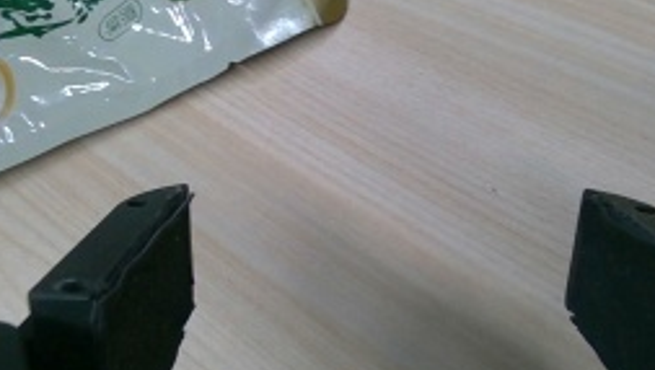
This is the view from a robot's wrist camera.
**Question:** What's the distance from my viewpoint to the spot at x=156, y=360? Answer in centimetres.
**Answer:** 8 centimetres.

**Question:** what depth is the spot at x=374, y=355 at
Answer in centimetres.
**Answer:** 13 centimetres.

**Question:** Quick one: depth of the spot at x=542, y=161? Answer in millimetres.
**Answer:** 139 millimetres.

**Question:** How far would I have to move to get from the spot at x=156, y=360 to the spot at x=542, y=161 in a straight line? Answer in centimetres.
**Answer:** 10 centimetres.

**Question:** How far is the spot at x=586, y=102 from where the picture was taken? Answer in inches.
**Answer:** 6 inches.

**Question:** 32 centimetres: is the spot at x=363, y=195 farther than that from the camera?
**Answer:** Nope.

